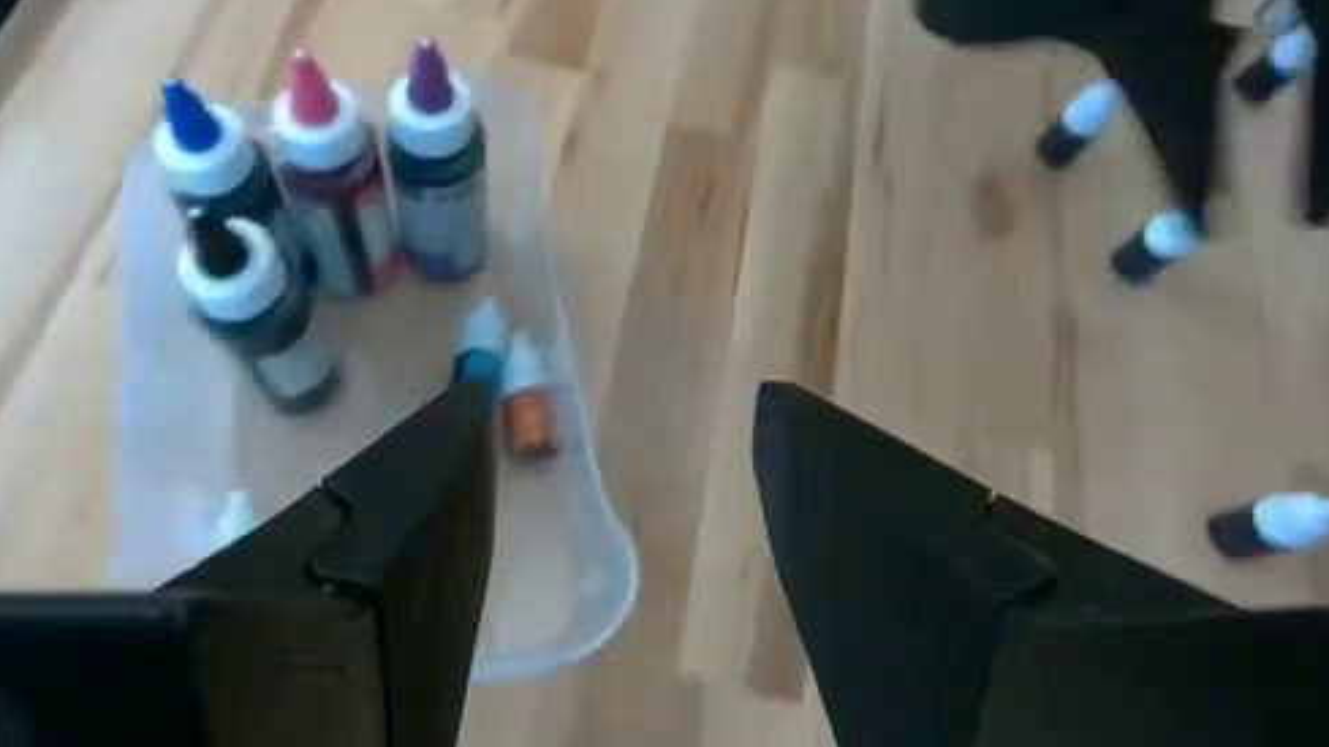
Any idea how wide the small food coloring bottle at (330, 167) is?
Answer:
~33 mm
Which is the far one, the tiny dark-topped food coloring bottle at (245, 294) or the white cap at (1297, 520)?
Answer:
the white cap
